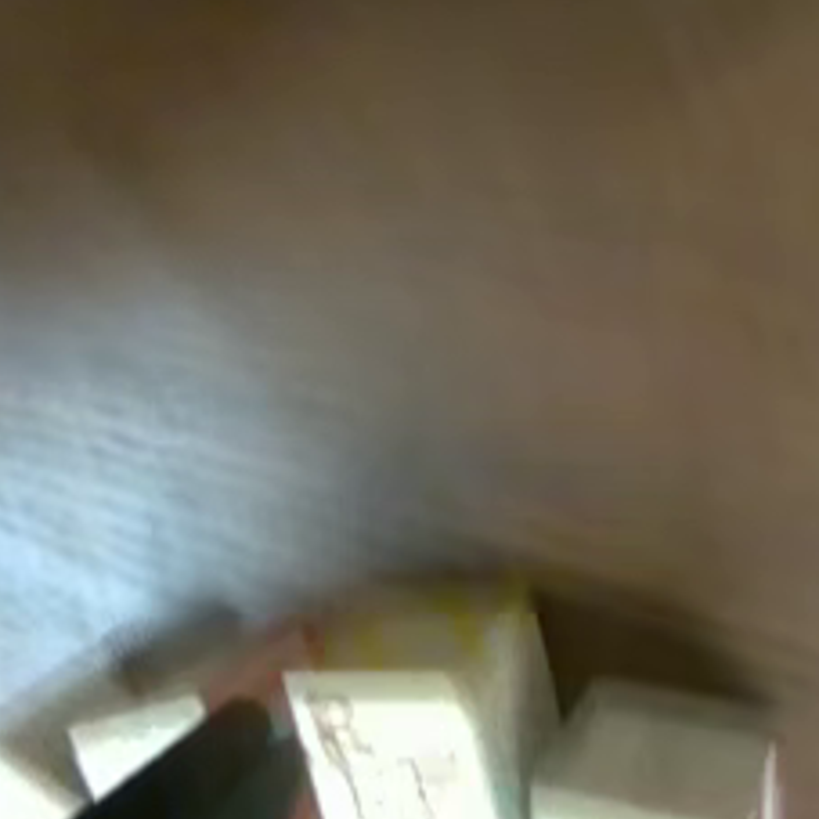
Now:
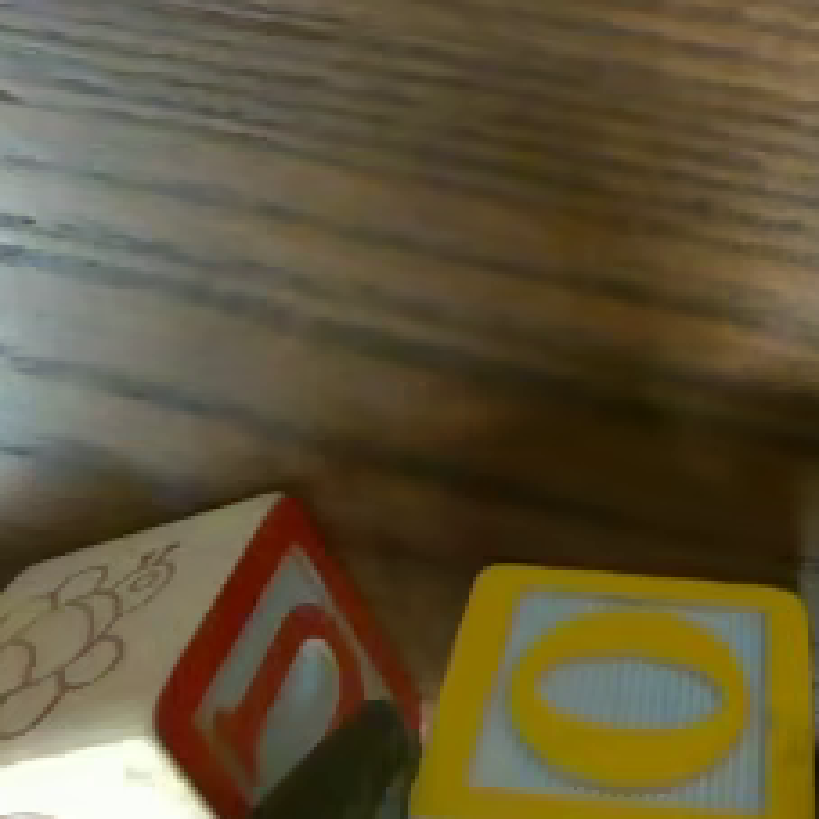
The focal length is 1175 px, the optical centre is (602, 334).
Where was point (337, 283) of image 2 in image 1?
[319, 505]
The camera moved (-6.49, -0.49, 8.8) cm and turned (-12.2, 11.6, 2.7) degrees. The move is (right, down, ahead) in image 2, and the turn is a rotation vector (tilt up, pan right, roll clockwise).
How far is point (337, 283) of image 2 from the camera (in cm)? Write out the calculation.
Match in image 1: (319, 505)
Lens distortion: small
Without the rotation = (319, 505) rotated by (12.2, -11.6, -2.7) degrees = (57, 276)
Disparity in x = 57 - 337 = -280 px
Pixels from centre = 57 - 602 = -545 px
Depth = (focal length * move right - pixels from centre * move ahead) / disparity = (1175 * (-6.49) - (-545) * 8.8) / (-280) = (-7625.75 - (-4796)) / (-280) = -2829.75 / (-280) = 10.1 cm
